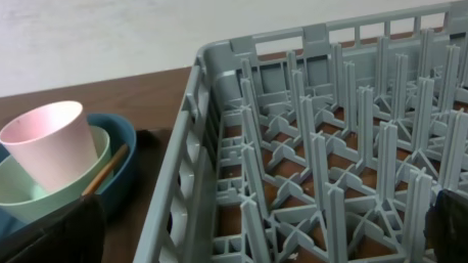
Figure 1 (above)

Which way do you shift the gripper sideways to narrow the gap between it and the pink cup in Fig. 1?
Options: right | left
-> left
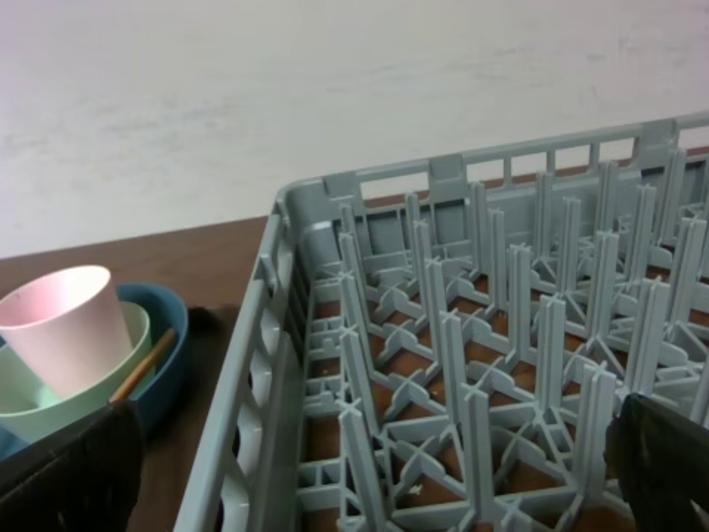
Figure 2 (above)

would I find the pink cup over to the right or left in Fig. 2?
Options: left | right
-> left
